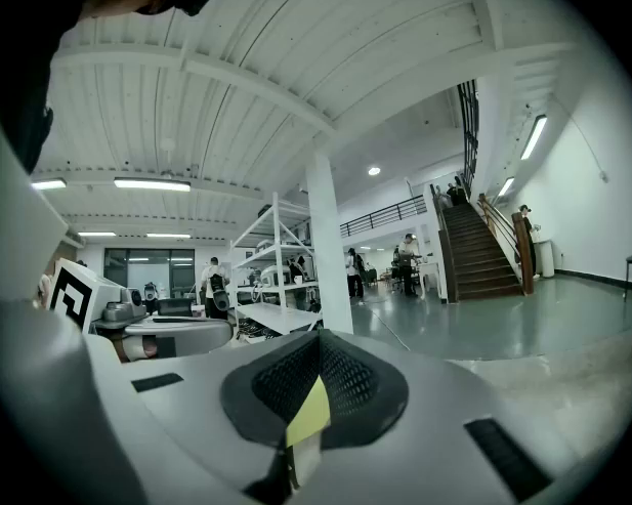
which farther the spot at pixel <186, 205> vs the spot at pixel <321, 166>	the spot at pixel <186, 205>
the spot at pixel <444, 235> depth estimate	2.3 meters
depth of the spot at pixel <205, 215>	3.5 meters
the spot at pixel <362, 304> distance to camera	3.4 meters
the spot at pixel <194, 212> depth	3.3 meters
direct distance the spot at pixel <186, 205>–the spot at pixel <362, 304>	4.6 meters
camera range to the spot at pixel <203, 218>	3.7 meters
